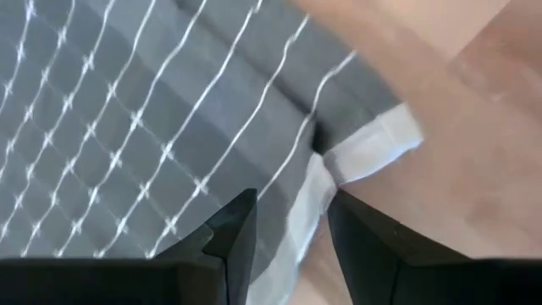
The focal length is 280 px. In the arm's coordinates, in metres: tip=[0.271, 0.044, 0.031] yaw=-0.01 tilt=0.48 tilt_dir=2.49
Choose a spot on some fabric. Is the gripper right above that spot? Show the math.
Fabric: at (183, 101)
Spot straight below the gripper: (319, 184)
Gap right in the picture ≈ -0.080 m
Gap up in the picture ≈ 0.044 m
Picture right, in the arm's axes = (cos(yaw), sin(yaw)) = (cos(-0.01), sin(-0.01)) = (1.000, -0.010)
Picture up, in the arm's axes = (-sin(yaw), cos(yaw)) = (0.010, 1.000)
Move = gap right · picture right + gap up · picture up = -0.080 · (1.000, -0.010) + 0.044 · (0.010, 1.000) = (-0.080, 0.045) m
Goal = tip + move = (0.271, 0.044) + (-0.080, 0.045) = (0.191, 0.089) m
Length of the move = √((-0.080)² + 0.045²) = 0.092 m
Lined up (within 0.02 m)? 0.092 ≥ 0.02, so no
